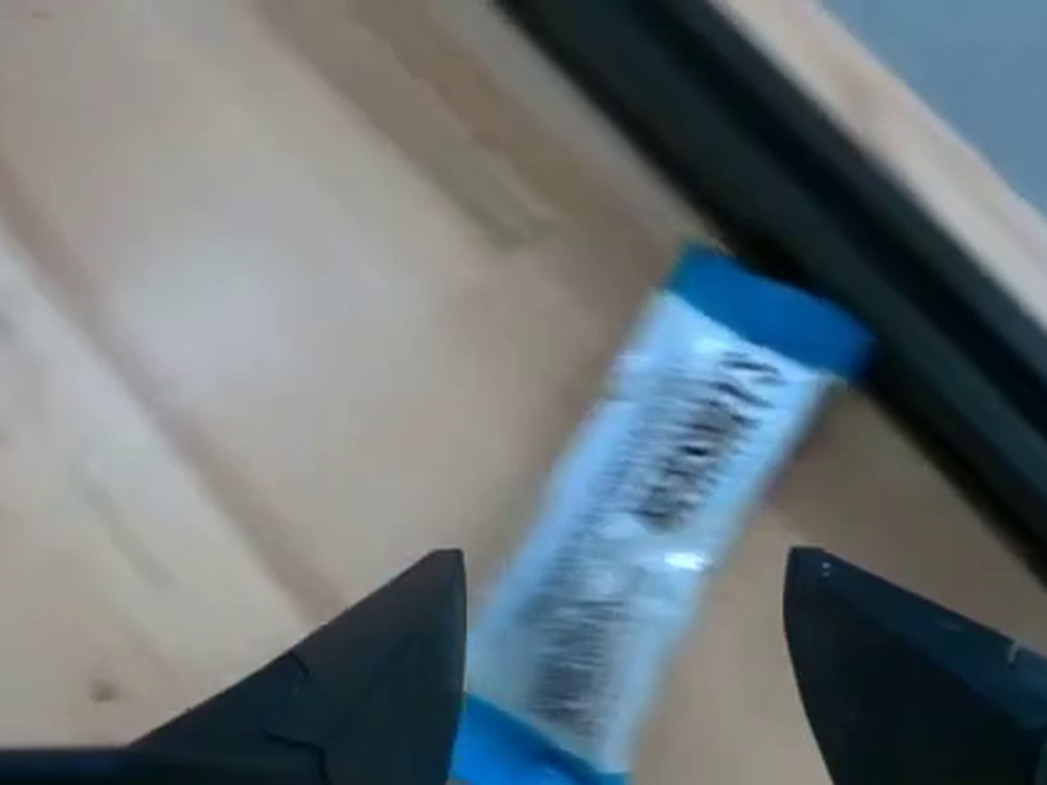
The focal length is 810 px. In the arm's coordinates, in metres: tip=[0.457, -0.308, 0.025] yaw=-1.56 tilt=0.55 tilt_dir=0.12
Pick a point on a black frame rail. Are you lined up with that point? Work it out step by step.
Black frame rail: pixel (917, 396)
Spot straight below the gripper: (638, 582)
Gap right in the image ≈ 0.044 m
Gap up in the image ≈ 0.030 m
Image right, in the arm's axes = (cos(yaw), sin(yaw)) = (cos(-1.56), sin(-1.56)) = (0.011, -1.000)
Image up, in the arm's axes = (-sin(yaw), cos(yaw)) = (1.000, 0.011)
Move = gap right * image right + gap up * image up = 0.044 * (0.011, -1.000) + 0.030 * (1.000, 0.011) = (0.030, -0.044) m
Target = tip + move = (0.457, -0.308) + (0.030, -0.044) = (0.487, -0.352) m
Distance to move = sqrt(0.030^2 + (-0.044)^2) = 0.053 m
Lined up (within 0.02 m)? 0.053 >= 0.02, so no
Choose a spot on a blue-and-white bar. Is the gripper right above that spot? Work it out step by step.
Blue-and-white bar: pixel (650, 556)
Spot straight below the gripper: (638, 582)
Gap right in the image ≈ 0.002 m
Gap up in the image ≈ 0.004 m
Image right, in the arm's axes = (cos(yaw), sin(yaw)) = (cos(-1.56), sin(-1.56)) = (0.011, -1.000)
Image up, in the arm's axes = (-sin(yaw), cos(yaw)) = (1.000, 0.011)
Move = gap right * image right + gap up * image up = 0.002 * (0.011, -1.000) + 0.004 * (1.000, 0.011) = (0.004, -0.002) m
Target = tip + move = (0.457, -0.308) + (0.004, -0.002) = (0.461, -0.310) m
Distance to move = sqrt(0.004^2 + (-0.002)^2) = 0.004 m
Lined up (within 0.02 m)? 0.004 < 0.02, so yes
